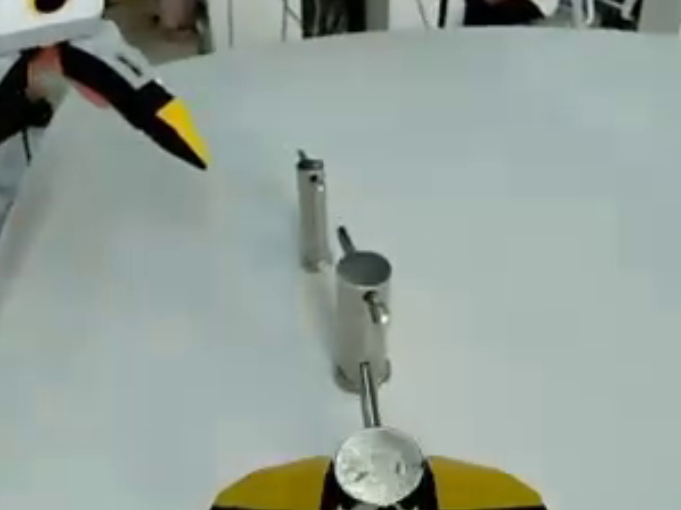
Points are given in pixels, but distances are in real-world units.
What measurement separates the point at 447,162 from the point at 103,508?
12.21 inches

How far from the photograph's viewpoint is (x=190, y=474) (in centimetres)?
17.4

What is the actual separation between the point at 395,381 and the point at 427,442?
3.3 centimetres

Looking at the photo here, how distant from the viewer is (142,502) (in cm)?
16.3

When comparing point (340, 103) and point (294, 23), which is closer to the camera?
point (340, 103)

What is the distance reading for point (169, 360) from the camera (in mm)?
218

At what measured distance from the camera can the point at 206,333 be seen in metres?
0.231

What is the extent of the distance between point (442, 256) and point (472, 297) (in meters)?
0.035

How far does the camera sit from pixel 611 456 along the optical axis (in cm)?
16.9

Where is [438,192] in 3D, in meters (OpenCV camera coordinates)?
(0.066, -0.042, 0.318)

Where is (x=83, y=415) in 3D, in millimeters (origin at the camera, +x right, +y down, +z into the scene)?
(-120, 75, 192)

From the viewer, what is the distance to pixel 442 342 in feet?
0.731

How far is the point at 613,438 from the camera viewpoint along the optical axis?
0.175 meters

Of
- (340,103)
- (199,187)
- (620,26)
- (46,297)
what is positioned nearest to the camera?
(46,297)

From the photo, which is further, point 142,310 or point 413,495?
point 142,310

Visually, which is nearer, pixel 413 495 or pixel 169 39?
pixel 413 495

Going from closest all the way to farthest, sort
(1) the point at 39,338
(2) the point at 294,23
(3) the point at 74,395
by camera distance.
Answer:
(3) the point at 74,395 → (1) the point at 39,338 → (2) the point at 294,23

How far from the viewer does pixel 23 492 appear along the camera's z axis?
0.158 metres

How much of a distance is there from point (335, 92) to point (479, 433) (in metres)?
0.363

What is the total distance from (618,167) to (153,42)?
3.732 metres

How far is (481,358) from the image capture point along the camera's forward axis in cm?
21.4

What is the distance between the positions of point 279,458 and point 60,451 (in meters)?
0.101

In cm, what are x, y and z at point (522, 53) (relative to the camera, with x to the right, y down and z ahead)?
(24.1, -26.7, 56.9)
